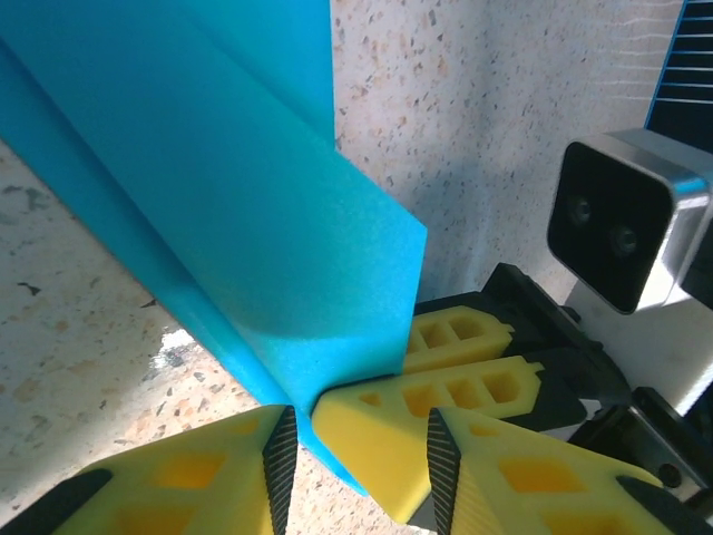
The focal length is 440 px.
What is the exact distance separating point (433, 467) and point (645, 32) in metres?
0.438

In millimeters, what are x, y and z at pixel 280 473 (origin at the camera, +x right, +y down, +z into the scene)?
(-14, 38, 79)

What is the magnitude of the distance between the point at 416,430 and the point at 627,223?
78mm

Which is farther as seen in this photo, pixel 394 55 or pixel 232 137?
pixel 394 55

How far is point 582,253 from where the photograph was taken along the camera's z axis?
0.436ft

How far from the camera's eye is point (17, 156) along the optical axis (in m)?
0.066

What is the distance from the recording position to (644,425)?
127 mm

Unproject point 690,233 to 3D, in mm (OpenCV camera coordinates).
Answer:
(81, -8, 104)

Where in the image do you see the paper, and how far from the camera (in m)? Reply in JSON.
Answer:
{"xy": [257, 201], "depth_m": 0.087}

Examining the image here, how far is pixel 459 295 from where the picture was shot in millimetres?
157

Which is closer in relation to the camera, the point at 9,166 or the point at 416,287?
the point at 9,166

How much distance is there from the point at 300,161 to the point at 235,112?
0.015m

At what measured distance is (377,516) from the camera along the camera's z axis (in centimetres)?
22.2

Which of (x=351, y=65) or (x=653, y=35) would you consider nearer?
(x=351, y=65)

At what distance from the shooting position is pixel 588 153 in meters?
0.123

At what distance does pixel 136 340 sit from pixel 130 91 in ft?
0.161

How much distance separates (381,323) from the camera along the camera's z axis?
0.114m

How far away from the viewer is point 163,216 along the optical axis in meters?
0.083
